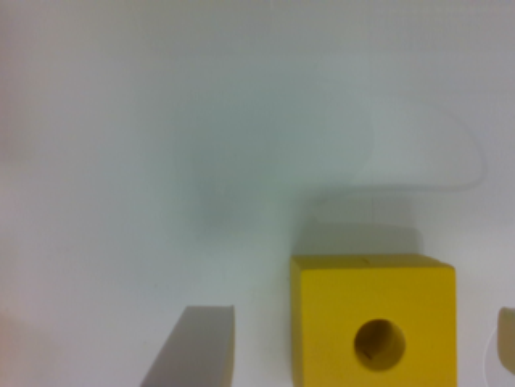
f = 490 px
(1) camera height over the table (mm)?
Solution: The camera is 186mm above the table.
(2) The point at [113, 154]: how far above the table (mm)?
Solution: Relative to the table, the height of the point at [113, 154] is 0mm.
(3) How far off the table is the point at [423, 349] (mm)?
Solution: Measured up from the table, the point at [423, 349] is at 29mm.
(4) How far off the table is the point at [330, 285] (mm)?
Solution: Measured up from the table, the point at [330, 285] is at 28mm.
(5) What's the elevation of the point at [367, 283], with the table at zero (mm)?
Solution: The point at [367, 283] is 28mm above the table.
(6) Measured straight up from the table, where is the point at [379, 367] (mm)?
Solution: Measured up from the table, the point at [379, 367] is at 26mm.
